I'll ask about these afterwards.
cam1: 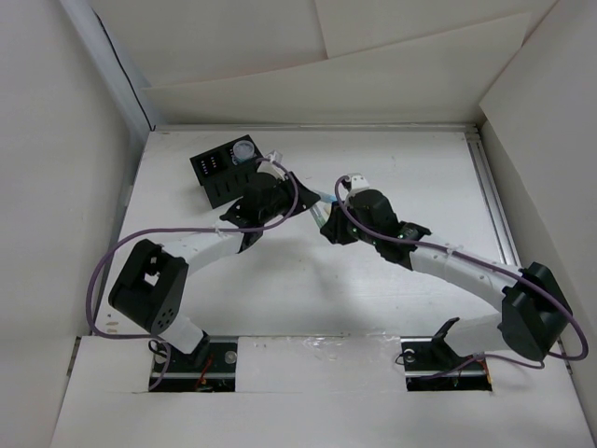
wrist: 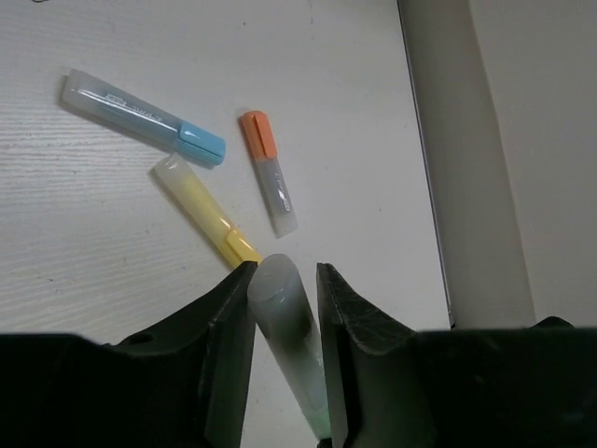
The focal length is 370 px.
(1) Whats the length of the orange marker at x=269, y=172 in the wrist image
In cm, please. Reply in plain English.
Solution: Judging from the image, the orange marker at x=269, y=172 in the wrist image is about 11.8 cm long.
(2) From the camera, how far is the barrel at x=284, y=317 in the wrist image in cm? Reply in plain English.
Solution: The camera is separated from the barrel at x=284, y=317 in the wrist image by 12.0 cm.
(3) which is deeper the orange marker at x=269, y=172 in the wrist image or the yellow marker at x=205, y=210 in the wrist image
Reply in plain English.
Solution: Of the orange marker at x=269, y=172 in the wrist image and the yellow marker at x=205, y=210 in the wrist image, the more remote from the camera is the orange marker.
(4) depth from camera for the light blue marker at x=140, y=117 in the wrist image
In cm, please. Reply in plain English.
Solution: From the lens, the light blue marker at x=140, y=117 in the wrist image is about 24.8 cm away.
